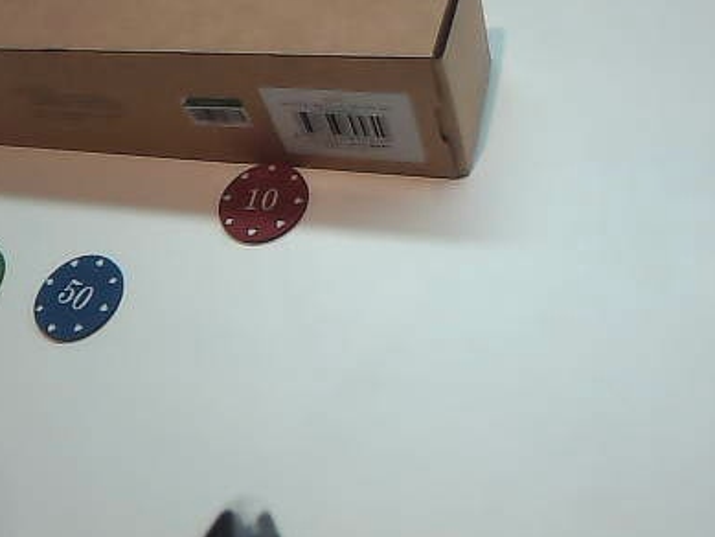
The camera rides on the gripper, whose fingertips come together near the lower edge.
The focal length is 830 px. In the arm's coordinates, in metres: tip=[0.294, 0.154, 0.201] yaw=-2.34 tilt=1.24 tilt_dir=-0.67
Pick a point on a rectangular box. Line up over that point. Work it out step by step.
Rectangular box: at (149, 26)
Spot straight below the gripper: below the image
Error right in the image ~ -0.096 m
Error up in the image ~ 0.223 m
Image right, in the arm's axes = (cos(yaw), sin(yaw)) = (cos(-2.34), sin(-2.34)) = (-0.696, -0.718)
Image up, in the arm's axes = (-sin(yaw), cos(yaw)) = (0.718, -0.696)
Move = error right * image right + error up * image up = -0.096 * (-0.696, -0.718) + 0.223 * (0.718, -0.696) = (0.227, -0.086) m
New position = tip + move = (0.294, 0.154) + (0.227, -0.086) = (0.521, 0.068) m
Distance to move = sqrt(0.227**2 + (-0.086)**2) = 0.243 m
Lined up before the move (within 0.02 m)? 0.243 >= 0.02, so no
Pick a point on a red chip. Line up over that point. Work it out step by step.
Red chip: at (261, 205)
Spot straight below the gripper: below the image
Error right in the image ~ -0.070 m
Error up in the image ~ 0.180 m
Image right, in the arm's axes = (cos(yaw), sin(yaw)) = (cos(-2.34), sin(-2.34)) = (-0.696, -0.718)
Image up, in the arm's axes = (-sin(yaw), cos(yaw)) = (0.718, -0.696)
Move = error right * image right + error up * image up = -0.070 * (-0.696, -0.718) + 0.180 * (0.718, -0.696) = (0.178, -0.075) m
New position = tip + move = (0.294, 0.154) + (0.178, -0.075) = (0.472, 0.079) m
Distance to move = sqrt(0.178**2 + (-0.075)**2) = 0.193 m
Lined up before the move (within 0.02 m)? 0.193 >= 0.02, so no
